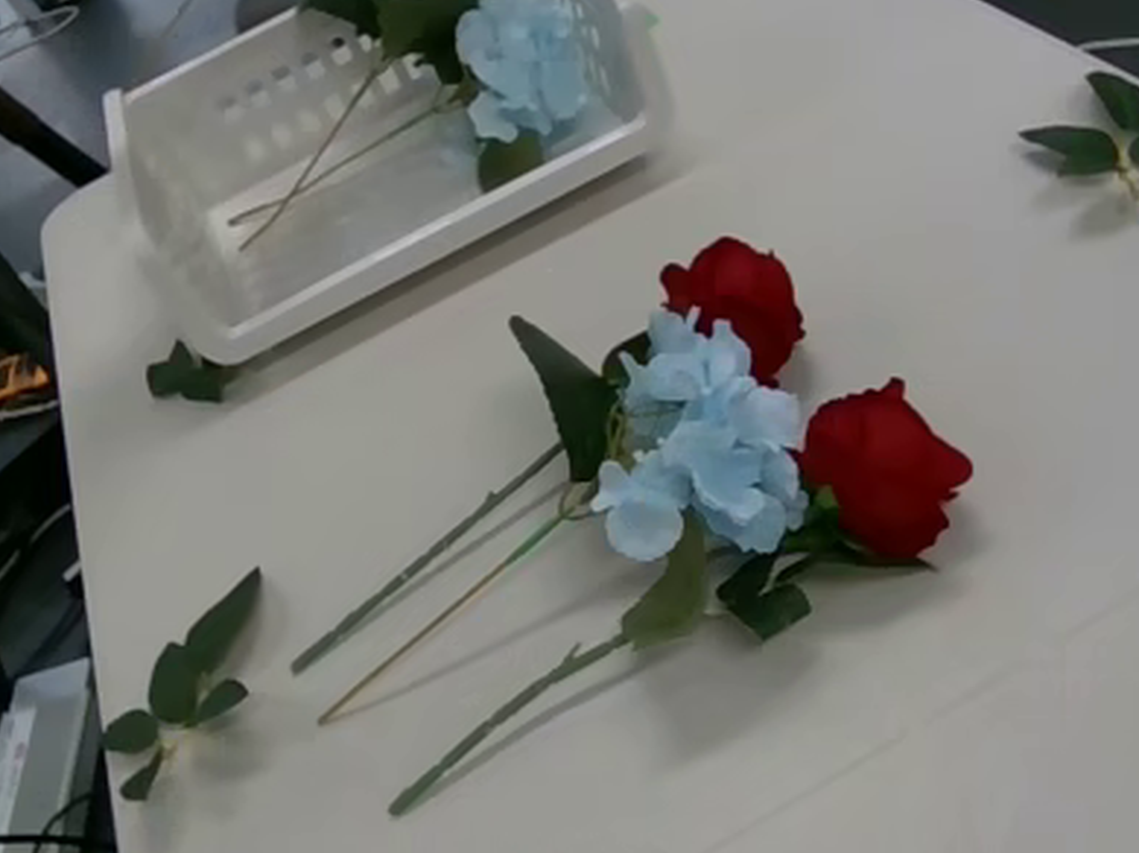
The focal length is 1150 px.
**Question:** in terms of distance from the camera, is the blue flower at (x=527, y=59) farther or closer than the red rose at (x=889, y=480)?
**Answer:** farther

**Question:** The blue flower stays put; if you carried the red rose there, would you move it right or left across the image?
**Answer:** left

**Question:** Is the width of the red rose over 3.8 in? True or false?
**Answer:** False.

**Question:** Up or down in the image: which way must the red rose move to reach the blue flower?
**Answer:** up

